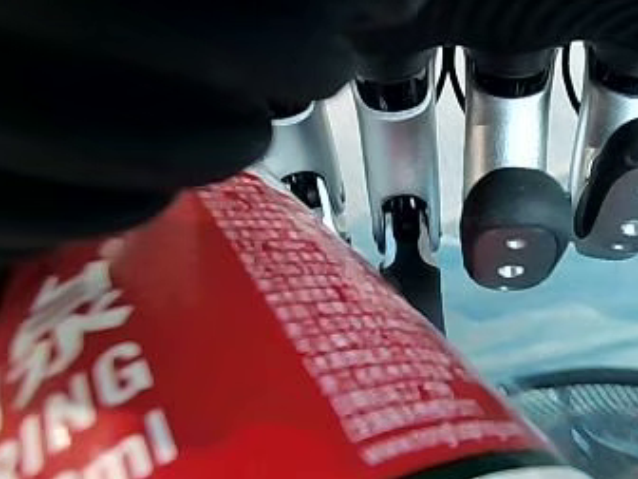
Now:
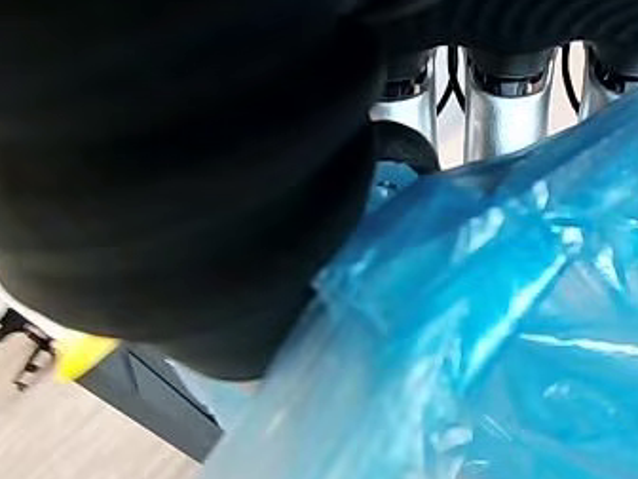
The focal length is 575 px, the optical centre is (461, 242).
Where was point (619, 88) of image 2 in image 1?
on the gripper
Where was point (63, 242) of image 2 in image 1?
on the gripper
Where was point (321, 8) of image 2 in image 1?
on the gripper
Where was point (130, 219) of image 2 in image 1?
on the gripper
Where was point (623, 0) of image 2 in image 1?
on the gripper
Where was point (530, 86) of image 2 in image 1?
on the gripper
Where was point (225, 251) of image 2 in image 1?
on the gripper
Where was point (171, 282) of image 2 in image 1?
on the gripper
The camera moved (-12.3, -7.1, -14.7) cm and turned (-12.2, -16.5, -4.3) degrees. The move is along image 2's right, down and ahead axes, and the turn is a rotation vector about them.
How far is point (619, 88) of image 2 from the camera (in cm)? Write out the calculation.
In image 1: it moves with the camera, so can't triangulate
Estimated depth ~ 10.9 cm
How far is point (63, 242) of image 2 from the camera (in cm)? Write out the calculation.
In image 1: it moves with the camera, so can't triangulate
Estimated depth ~ 6.5 cm
